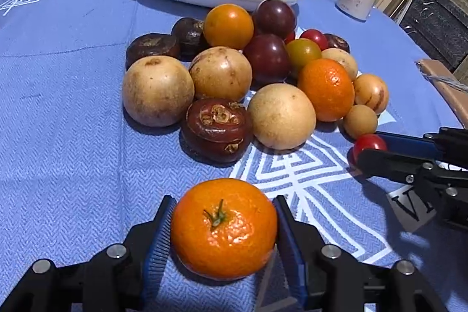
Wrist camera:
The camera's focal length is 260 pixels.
The dark wrinkled fruit at (216, 128) — depth in cm?
Answer: Its depth is about 14.2cm.
What distance separates the dark wrinkled fruit at (216, 128) from the small red tomato at (370, 140) in cm?
Answer: The distance is about 10.8cm.
the dark wrinkled fruit at (216, 128), width
Use cm.
Answer: roughly 4.1cm
Estimate how far from the lens the small red tomato at (370, 140) is. Use cm.
Answer: The camera is 16.0cm from the small red tomato at (370, 140).
